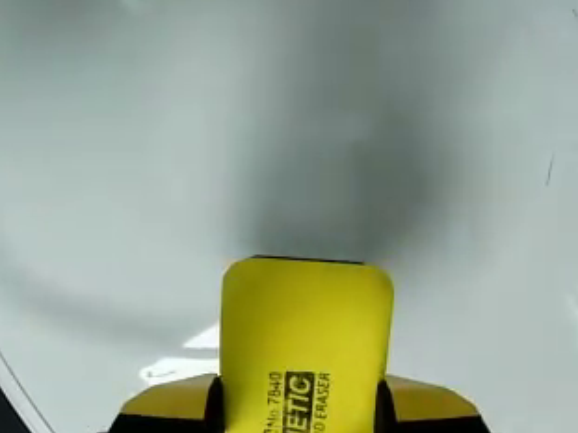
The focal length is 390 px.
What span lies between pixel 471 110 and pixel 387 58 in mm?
53

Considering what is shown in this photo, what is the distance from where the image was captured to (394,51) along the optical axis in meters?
0.188

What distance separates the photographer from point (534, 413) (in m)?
0.191

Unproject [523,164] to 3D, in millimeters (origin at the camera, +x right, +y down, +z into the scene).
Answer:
(131, -29, 191)

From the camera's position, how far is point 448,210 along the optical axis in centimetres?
18.9

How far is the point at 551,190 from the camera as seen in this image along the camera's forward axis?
0.192 metres

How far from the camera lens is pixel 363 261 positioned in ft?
0.611

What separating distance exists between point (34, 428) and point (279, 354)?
0.193m

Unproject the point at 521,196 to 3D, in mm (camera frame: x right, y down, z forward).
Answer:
(129, -11, 191)

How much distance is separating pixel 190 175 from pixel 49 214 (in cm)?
8.2

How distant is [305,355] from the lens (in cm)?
10.5

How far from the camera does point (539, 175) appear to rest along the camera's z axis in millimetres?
191

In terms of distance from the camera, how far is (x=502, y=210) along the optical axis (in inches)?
7.49

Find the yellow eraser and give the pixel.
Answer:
(303, 352)

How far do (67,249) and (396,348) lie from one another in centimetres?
17.7
